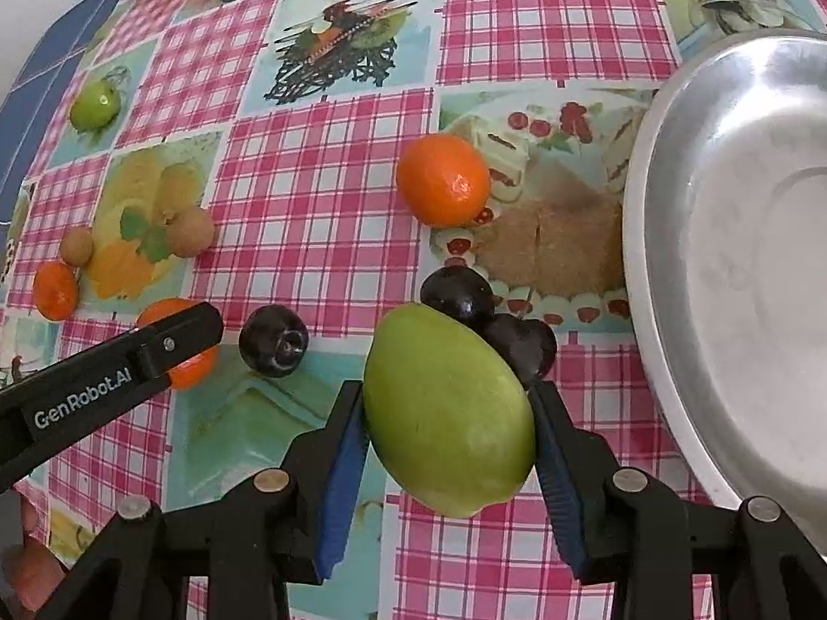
Is the pixel column number of the metal bowl @ x=826, y=292 lower than that of the image's centre column?

No

For someone standing in front of the camera and facing it, is the metal bowl @ x=826, y=292 to their right or left?

Left

